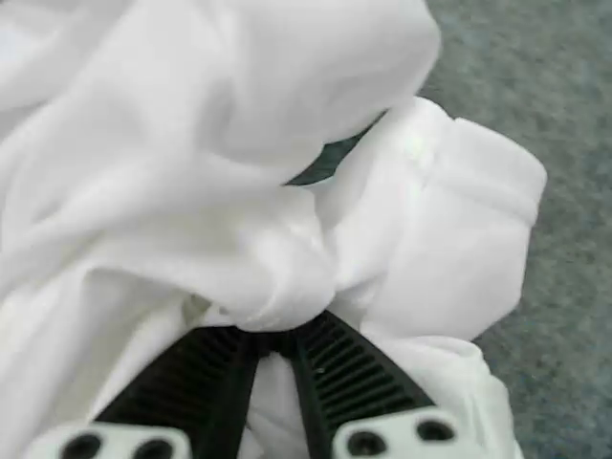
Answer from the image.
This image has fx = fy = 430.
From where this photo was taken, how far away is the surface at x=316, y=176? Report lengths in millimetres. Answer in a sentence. The camera sees the surface at x=316, y=176 at a depth of 153 mm.
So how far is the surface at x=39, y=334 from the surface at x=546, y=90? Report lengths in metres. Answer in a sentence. The distance separating the surface at x=39, y=334 and the surface at x=546, y=90 is roughly 0.171 m.
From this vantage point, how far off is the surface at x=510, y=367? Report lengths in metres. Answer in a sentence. In this image, the depth of the surface at x=510, y=367 is roughly 0.130 m.
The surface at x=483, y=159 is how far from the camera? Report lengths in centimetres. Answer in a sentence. From where the picture was taken, the surface at x=483, y=159 is about 14.3 cm away.
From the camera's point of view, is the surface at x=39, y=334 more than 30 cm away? no
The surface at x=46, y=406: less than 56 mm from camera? no
